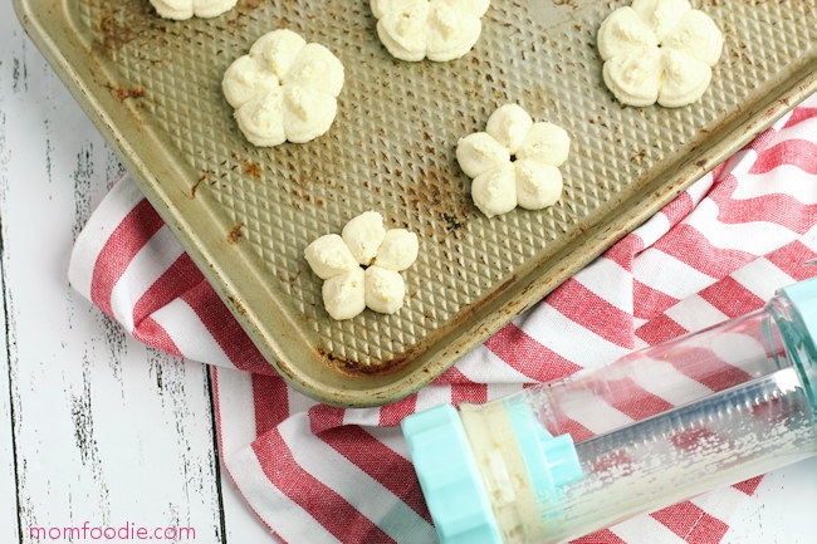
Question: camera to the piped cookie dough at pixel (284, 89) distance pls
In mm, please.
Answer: 501

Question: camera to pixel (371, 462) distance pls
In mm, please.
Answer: 511

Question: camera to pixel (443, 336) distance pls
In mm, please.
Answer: 499

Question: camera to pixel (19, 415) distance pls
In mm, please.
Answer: 524

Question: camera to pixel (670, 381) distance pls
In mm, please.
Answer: 499

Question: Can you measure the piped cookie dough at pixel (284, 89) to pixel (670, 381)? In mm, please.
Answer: 168

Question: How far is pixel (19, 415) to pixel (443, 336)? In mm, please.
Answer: 159

